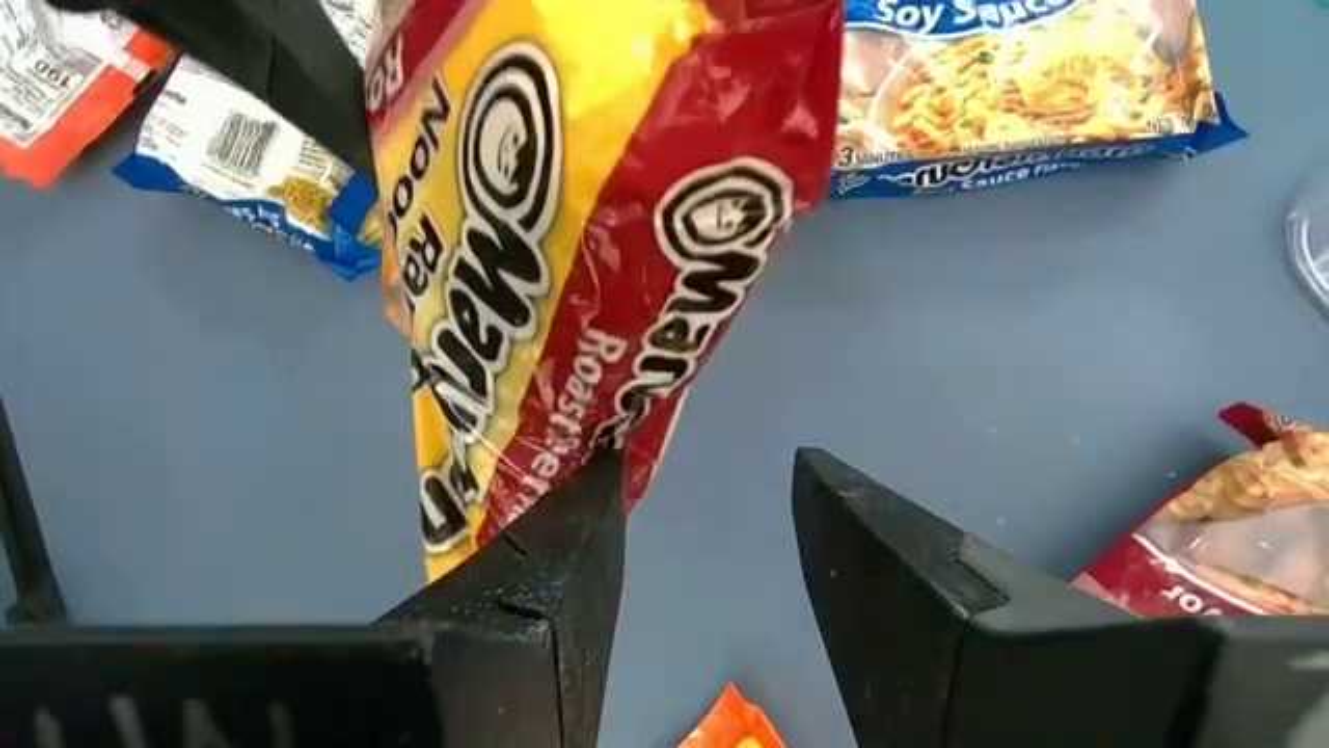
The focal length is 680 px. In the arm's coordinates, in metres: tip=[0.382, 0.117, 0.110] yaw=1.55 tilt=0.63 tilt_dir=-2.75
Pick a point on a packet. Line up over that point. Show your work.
Packet: pixel (603, 131)
Spot straight below the gripper: (794, 502)
Gap right in the image ≈ -0.002 m
Gap up in the image ≈ 0.034 m
Image right, in the arm's axes = (cos(yaw), sin(yaw)) = (cos(1.55), sin(1.55)) = (0.021, 1.000)
Image up, in the arm's axes = (-sin(yaw), cos(yaw)) = (-1.000, 0.021)
Move = gap right × image right + gap up × image up = -0.002 × (0.021, 1.000) + 0.034 × (-1.000, 0.021) = (-0.034, -0.001) m
Target = tip + move = (0.382, 0.117) + (-0.034, -0.001) = (0.348, 0.116) m
Length of the move = √((-0.034)² + (-0.001)²) = 0.034 m
Lined up already (within 0.02 m)? 0.034 ≥ 0.02, so no
